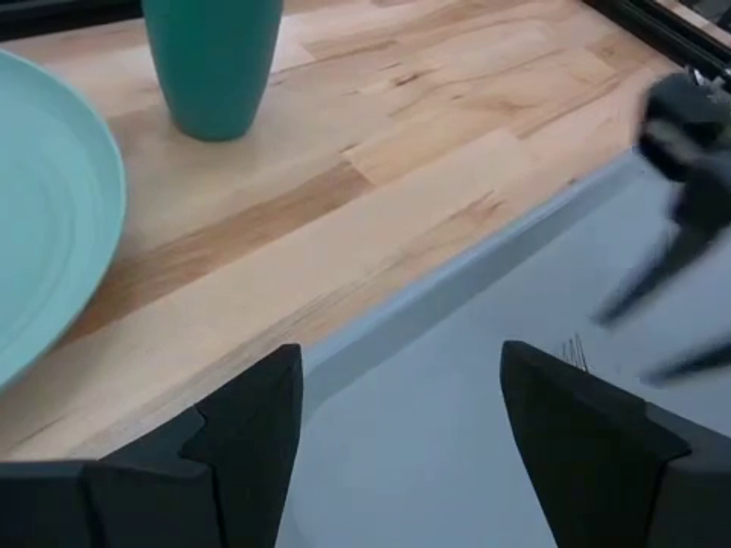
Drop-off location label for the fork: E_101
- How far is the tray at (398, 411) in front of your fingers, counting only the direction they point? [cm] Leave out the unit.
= 10.7
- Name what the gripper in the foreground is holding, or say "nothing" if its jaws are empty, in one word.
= Nothing
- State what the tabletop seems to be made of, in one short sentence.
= The tabletop seems to be made of wood.
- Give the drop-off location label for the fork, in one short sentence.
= The drop-off location label for the fork is E_101.
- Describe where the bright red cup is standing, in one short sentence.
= The cup is actually green, and it stands on the wooden surface near the top of the photo.
